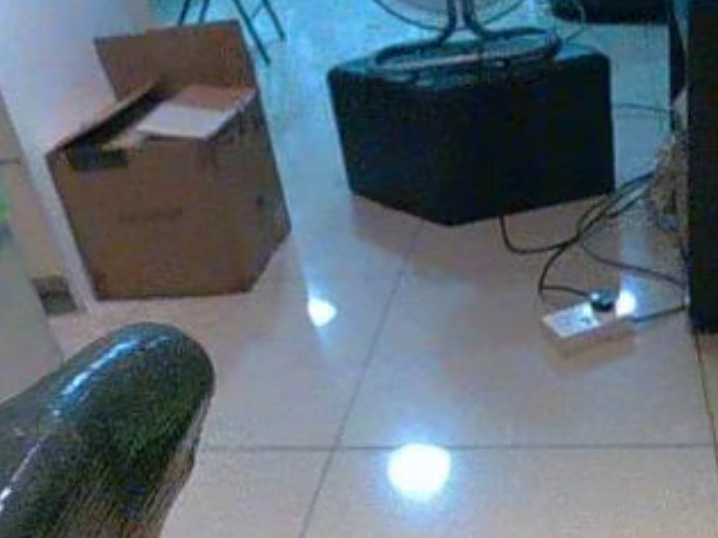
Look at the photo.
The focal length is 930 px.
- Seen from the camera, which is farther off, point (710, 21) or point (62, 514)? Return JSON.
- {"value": "point (710, 21)"}
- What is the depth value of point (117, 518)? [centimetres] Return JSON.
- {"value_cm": 8.0}
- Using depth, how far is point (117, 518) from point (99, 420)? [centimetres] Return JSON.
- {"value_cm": 0.9}
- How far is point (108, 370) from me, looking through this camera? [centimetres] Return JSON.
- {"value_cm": 9.0}
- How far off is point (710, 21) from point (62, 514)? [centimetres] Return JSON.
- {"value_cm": 117.3}
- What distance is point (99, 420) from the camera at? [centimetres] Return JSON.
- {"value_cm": 8.1}
